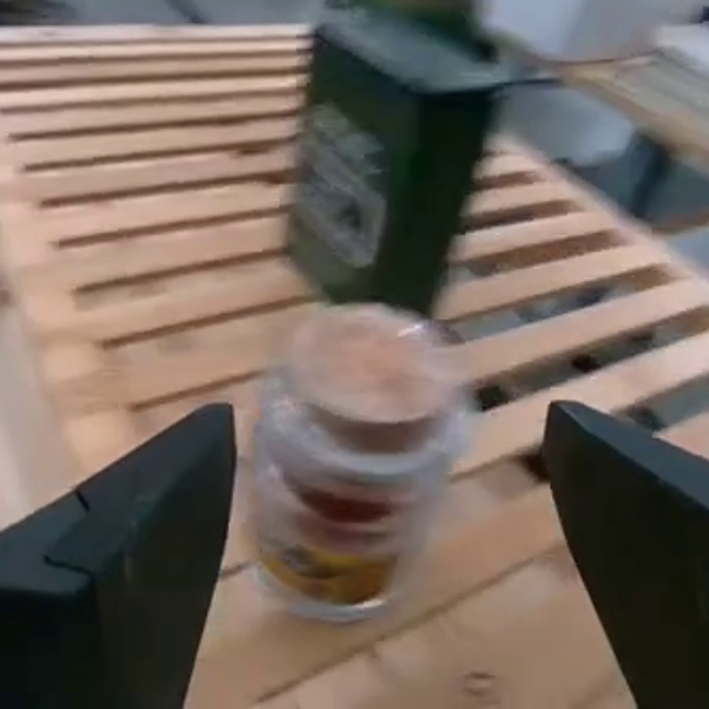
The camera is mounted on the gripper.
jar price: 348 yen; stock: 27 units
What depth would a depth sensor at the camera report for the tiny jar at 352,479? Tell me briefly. About 4.6 in.
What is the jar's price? 348 yen
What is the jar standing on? The jar is standing on a slatted wooden surface.
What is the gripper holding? Nothing; its jaws are open.
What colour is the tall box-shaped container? The tall box-shaped container is dark green.
